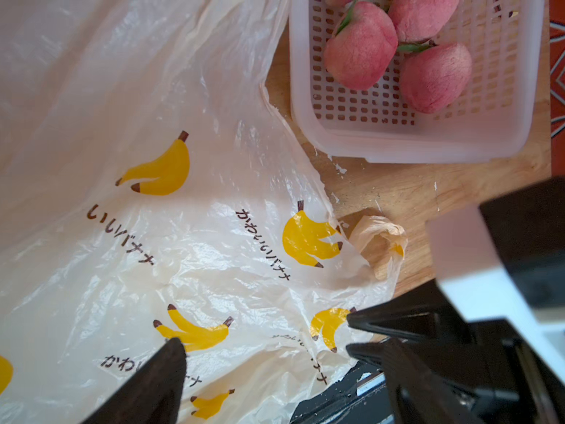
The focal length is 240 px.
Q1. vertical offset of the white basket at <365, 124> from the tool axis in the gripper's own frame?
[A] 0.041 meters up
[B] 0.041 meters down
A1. [A]

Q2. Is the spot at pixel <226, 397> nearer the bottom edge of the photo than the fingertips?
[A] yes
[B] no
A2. [A]

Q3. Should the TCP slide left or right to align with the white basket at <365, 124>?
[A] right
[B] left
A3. [A]

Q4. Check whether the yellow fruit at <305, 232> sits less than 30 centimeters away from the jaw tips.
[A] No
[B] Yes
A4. [B]

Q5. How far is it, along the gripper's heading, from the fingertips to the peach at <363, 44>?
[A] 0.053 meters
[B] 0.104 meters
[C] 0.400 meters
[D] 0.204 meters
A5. [D]

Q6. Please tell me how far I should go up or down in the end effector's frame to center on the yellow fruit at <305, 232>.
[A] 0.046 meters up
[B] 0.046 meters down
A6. [B]

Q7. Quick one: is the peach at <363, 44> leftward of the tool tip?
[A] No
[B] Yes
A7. [A]

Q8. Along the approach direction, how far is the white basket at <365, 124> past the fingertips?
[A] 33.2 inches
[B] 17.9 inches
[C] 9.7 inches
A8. [C]

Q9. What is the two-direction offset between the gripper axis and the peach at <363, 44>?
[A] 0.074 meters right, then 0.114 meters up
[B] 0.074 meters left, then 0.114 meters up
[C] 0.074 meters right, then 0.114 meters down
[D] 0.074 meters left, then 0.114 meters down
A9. [A]

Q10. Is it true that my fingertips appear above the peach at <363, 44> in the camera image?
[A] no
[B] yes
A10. [A]

